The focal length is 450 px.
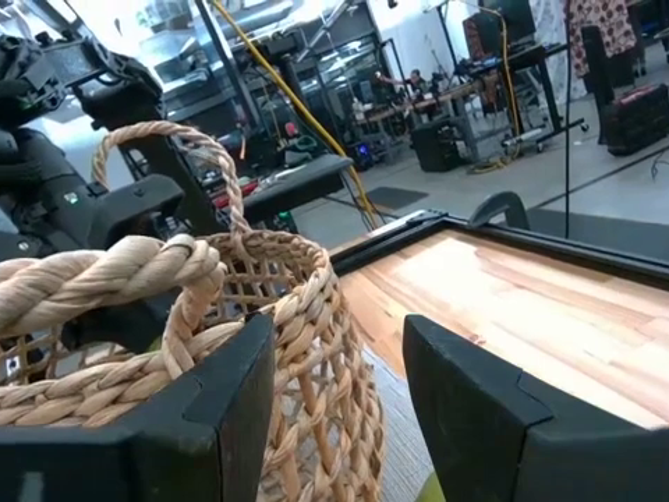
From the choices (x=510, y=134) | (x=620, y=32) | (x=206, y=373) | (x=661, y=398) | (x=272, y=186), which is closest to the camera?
(x=206, y=373)

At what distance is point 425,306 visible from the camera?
551 mm

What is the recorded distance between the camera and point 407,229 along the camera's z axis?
0.86m

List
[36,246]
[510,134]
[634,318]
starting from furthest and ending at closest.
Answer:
1. [510,134]
2. [634,318]
3. [36,246]

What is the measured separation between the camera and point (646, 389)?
1.048 ft

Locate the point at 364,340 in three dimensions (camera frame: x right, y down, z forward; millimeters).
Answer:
(34, 103, 521)

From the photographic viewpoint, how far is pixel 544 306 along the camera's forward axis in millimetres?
465

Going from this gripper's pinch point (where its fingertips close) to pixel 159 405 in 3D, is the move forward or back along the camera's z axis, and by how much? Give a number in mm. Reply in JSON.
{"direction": "back", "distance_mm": 48}

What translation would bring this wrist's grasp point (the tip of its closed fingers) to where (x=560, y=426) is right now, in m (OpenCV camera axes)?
(0.026, 0.003, -0.050)

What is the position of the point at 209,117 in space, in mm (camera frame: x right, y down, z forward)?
(-1414, -1503, 5017)

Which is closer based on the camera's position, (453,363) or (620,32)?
(453,363)

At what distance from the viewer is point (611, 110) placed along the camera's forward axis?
358.4 cm

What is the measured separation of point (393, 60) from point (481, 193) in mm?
2071

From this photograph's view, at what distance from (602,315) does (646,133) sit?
393.3 cm

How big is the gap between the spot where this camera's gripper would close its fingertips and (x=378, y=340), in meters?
0.41

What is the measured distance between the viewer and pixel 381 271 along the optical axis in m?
0.72

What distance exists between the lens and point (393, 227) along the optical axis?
88.2 centimetres

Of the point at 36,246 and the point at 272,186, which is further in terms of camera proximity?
the point at 272,186

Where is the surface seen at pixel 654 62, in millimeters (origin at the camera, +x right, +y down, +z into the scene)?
(3238, -1916, 4784)

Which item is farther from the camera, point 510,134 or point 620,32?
point 510,134

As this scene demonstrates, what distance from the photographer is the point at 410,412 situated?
37.4 centimetres

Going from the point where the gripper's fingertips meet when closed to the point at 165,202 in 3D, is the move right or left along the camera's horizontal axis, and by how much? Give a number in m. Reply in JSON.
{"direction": "left", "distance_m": 0.106}

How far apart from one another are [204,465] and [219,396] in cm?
1.3

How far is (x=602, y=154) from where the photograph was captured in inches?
154.44

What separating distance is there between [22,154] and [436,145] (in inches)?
204.60

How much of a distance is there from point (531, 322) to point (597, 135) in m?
4.70

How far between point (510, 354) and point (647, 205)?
9.215ft
